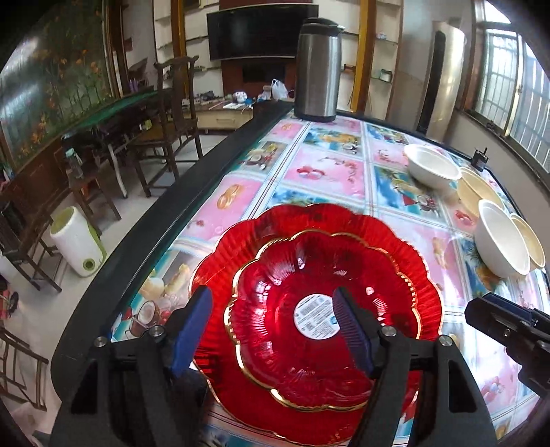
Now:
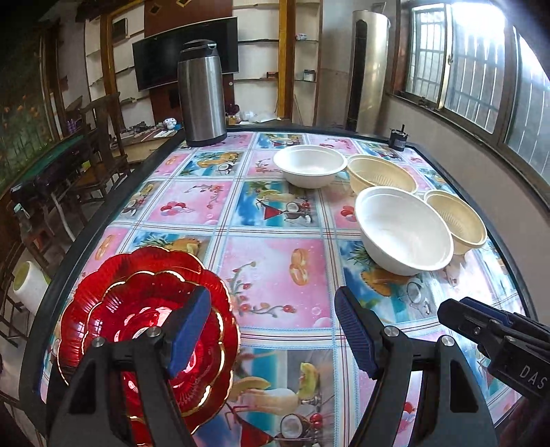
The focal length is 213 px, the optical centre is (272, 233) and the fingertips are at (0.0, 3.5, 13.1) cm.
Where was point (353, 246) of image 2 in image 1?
[468, 245]
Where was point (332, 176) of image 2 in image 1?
[451, 182]
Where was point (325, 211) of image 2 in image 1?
[445, 210]
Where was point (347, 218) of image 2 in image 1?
[460, 220]
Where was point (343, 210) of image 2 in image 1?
[457, 213]
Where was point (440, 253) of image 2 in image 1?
[521, 266]
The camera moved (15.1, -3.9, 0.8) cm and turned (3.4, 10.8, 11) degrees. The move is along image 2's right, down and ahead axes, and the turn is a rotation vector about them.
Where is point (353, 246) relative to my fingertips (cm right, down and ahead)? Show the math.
In image 1: (468, 245)
Lens distortion: too large to triangulate
Estimated depth ≈ 27.3 cm
Right of the camera ≈ 10.9 cm
Down from the camera ≈ 1.7 cm
Offset = (right, down, depth) - fingertips = (10.9, 1.7, 27.3) - (0.0, 3.5, 13.1) = (10.9, -1.8, 14.2) cm
Between the fingers? no
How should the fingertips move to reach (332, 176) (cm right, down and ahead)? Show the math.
In image 1: (451, 182)
Lens distortion: too large to triangulate
Estimated depth ≈ 33.6 cm
Right of the camera ≈ 10.0 cm
Down from the camera ≈ -9.4 cm
Offset = (right, down, depth) - fingertips = (10.0, -9.4, 33.6) - (0.0, 3.5, 13.1) = (10.0, -12.9, 20.5) cm
Between the fingers? no
